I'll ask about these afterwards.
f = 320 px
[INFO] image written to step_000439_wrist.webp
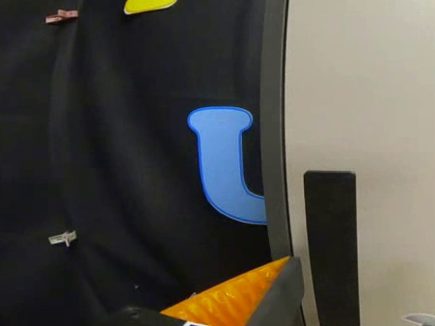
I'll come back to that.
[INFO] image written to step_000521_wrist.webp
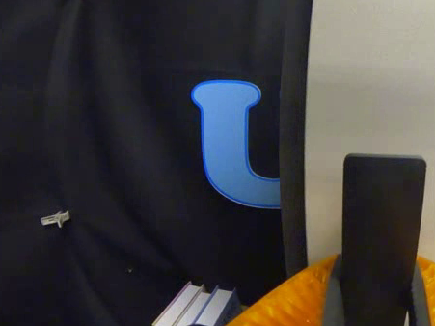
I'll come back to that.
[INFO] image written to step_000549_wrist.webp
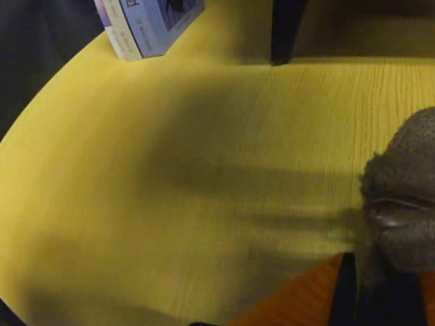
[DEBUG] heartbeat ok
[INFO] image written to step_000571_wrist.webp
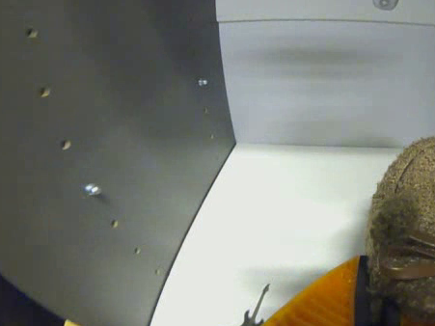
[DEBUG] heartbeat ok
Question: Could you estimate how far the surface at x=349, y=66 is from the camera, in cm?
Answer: Around 26 cm.

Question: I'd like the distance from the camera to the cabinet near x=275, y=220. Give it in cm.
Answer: Around 27 cm.

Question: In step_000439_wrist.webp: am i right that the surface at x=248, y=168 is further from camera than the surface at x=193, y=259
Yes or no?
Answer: No.

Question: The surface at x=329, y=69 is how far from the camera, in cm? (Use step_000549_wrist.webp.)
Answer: Around 28 cm.

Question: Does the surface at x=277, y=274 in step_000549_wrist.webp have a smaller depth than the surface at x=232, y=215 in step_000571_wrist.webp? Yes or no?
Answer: Yes.

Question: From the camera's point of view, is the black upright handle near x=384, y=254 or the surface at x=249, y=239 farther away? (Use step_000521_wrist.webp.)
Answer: The surface at x=249, y=239.

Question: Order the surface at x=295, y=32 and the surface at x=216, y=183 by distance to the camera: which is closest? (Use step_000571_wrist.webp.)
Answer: The surface at x=295, y=32.

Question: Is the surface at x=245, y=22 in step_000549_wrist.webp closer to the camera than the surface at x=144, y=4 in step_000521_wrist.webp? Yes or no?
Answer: Yes.

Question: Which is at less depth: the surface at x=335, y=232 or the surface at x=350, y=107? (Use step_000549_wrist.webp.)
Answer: The surface at x=335, y=232.

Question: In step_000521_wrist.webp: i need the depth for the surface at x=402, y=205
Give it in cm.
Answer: Around 11 cm.

